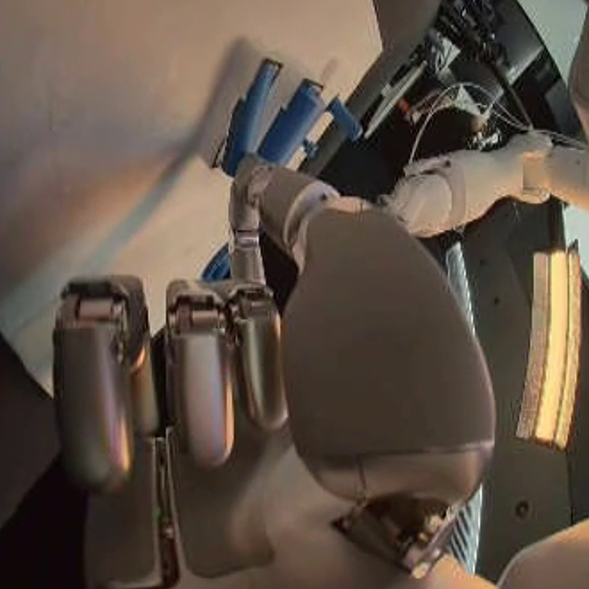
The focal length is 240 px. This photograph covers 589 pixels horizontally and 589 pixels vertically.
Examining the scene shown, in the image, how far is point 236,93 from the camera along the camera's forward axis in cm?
9.2

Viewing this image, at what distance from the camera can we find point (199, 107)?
0.284 feet

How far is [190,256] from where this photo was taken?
224mm

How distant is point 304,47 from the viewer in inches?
4.40

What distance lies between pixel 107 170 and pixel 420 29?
0.582 metres

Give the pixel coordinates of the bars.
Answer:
(291, 125)

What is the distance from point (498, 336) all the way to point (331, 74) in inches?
95.88

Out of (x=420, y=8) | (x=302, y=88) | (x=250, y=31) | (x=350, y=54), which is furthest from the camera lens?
(x=420, y=8)

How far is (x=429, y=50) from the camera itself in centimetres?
94.6

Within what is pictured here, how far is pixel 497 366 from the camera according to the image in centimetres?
163.1

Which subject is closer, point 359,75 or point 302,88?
point 302,88

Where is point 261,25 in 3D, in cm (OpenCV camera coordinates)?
(-1.4, -9.1, 7.5)

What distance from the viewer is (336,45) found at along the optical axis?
0.456 feet

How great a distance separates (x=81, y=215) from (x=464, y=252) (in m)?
3.309

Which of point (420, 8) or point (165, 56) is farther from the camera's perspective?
point (420, 8)

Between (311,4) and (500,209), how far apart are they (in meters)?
3.212

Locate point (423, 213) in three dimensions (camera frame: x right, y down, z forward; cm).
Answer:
(21.8, -10.4, 35.9)

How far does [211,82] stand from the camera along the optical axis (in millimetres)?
81
